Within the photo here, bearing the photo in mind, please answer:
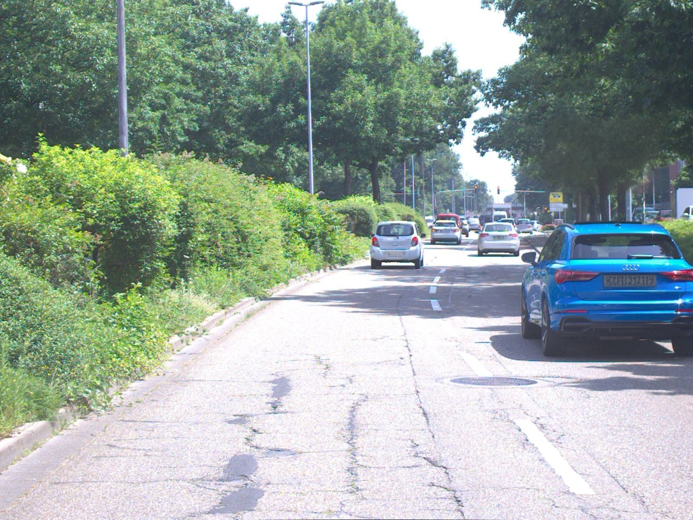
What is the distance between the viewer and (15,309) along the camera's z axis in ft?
37.4

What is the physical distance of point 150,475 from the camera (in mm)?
8916

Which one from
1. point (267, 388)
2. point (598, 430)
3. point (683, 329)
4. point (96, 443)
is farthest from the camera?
point (683, 329)

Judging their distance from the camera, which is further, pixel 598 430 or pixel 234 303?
pixel 234 303

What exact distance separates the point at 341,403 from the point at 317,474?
366cm

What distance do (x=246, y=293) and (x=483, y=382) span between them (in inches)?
486

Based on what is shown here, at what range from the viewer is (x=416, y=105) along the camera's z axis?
75264 mm

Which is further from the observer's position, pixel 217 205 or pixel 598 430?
pixel 217 205

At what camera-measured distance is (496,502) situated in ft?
26.9

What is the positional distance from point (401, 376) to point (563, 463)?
5306 millimetres

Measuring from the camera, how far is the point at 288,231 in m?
34.1

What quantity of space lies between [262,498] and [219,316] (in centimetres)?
1374

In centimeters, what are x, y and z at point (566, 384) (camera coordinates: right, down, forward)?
(214, 120, 1440)

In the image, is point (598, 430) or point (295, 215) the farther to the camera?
point (295, 215)

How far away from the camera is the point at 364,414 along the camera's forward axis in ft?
39.1

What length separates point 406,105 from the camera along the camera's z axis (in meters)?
75.7

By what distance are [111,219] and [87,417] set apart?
8824mm

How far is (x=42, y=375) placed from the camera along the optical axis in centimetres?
1087

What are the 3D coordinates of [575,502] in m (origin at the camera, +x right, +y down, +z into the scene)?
(1.26, 1.33, 8.19)

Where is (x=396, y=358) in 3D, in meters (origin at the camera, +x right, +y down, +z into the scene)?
(0.56, 1.11, 16.79)

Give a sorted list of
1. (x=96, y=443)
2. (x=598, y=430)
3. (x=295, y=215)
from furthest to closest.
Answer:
(x=295, y=215) → (x=598, y=430) → (x=96, y=443)

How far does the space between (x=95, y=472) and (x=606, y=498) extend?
10.1 ft

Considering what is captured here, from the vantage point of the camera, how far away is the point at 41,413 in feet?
34.3
